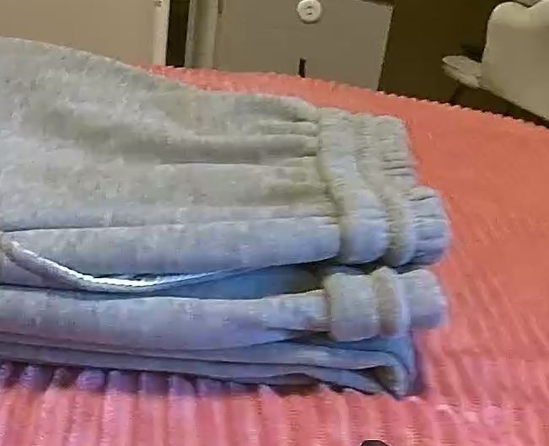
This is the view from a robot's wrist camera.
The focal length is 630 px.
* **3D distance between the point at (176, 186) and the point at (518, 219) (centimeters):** 27.0
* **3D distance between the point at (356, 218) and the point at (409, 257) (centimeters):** 2.7
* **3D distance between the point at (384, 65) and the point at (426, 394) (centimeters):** 138.8
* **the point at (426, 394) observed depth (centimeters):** 26.8
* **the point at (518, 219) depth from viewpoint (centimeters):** 43.7
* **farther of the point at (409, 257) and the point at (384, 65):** point at (384, 65)
